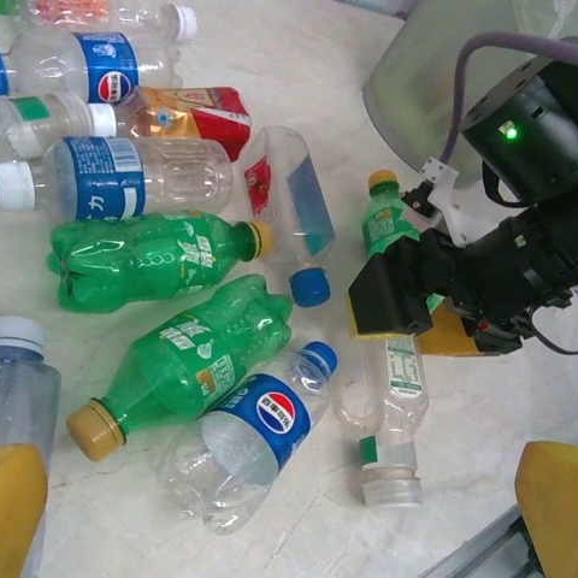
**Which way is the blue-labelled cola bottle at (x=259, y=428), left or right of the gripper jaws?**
left

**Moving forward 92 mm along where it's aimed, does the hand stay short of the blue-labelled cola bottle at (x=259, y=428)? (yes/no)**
yes

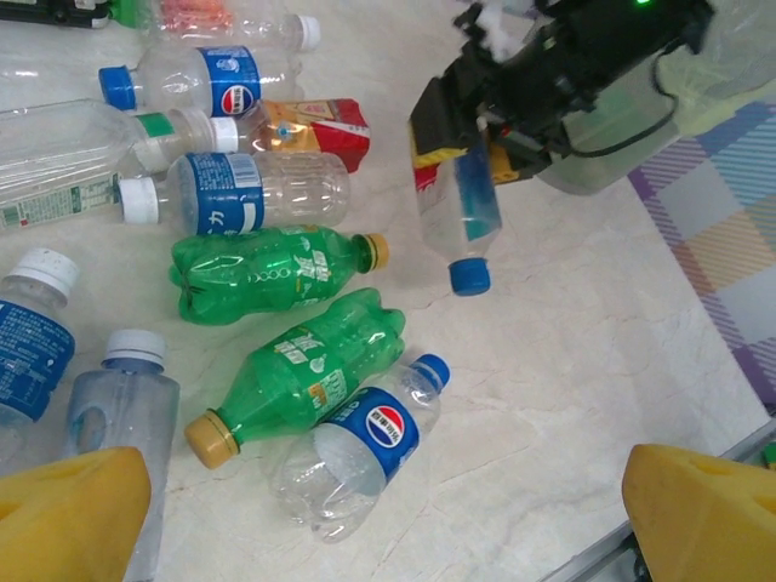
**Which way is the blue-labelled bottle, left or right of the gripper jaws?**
left

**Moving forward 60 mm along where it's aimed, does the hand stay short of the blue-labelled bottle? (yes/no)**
yes

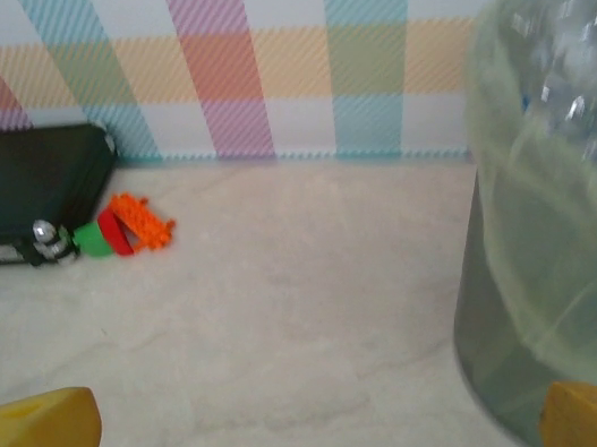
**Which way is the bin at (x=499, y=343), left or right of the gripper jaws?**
right

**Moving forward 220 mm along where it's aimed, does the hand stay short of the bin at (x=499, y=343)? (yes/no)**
no

